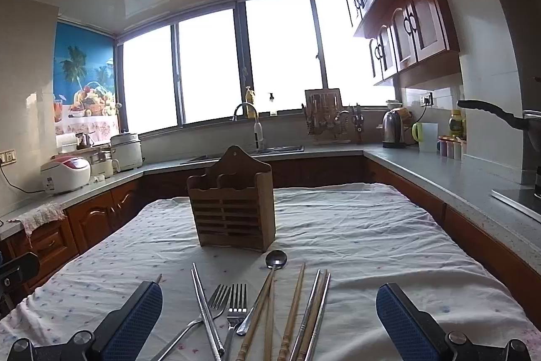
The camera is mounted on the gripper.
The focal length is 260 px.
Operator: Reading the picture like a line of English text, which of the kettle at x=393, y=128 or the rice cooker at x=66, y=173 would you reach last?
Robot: the kettle
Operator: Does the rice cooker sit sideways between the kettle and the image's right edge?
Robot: no
